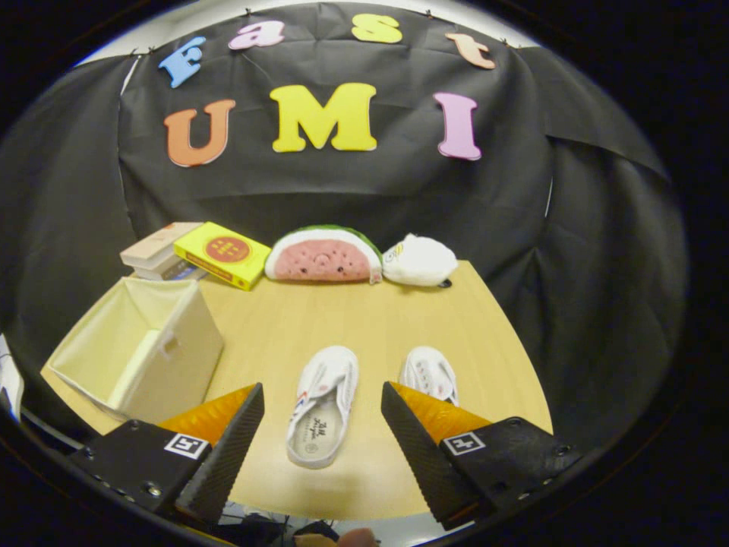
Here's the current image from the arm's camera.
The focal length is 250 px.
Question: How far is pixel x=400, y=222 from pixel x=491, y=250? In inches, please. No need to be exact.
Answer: 17in.

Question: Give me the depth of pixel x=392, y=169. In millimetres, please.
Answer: 767mm.

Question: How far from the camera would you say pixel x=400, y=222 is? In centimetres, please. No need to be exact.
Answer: 87cm.

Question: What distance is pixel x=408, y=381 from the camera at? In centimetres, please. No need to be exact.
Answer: 32cm.

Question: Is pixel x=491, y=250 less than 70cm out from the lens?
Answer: No.

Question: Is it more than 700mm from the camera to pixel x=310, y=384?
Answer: No.

